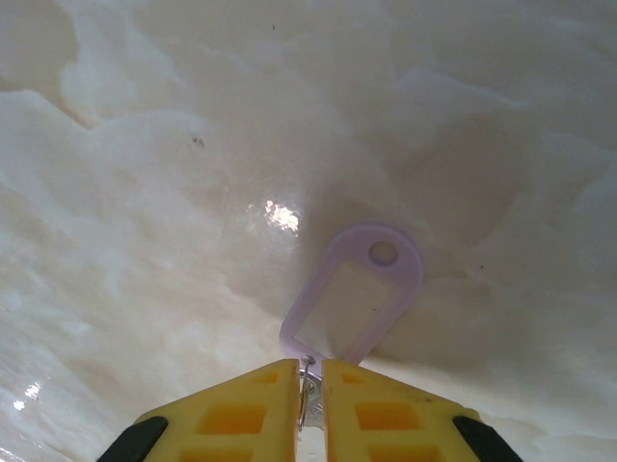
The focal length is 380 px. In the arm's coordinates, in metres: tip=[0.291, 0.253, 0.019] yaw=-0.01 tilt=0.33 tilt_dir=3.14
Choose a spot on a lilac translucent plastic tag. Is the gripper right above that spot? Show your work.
Lilac translucent plastic tag: at (358, 300)
Going straight down, the gripper lands at: (323, 350)
Error right in the picture ≈ 0.009 m
Error up in the picture ≈ 0.018 m
Picture right, in the arm's axes = (cos(yaw), sin(yaw)) = (cos(-0.01), sin(-0.01)) = (1.000, -0.010)
Picture up, in the arm's axes = (-sin(yaw), cos(yaw)) = (0.010, 1.000)
Move = error right · picture right + error up · picture up = 0.009 · (1.000, -0.010) + 0.018 · (0.010, 1.000) = (0.009, 0.018) m
New position = tip + move = (0.291, 0.253) + (0.009, 0.018) = (0.300, 0.271) m
Length of the move = √(0.009² + 0.018²) = 0.02012 m
Lined up (within 0.02 m)? 0.02012 ≥ 0.02, so no
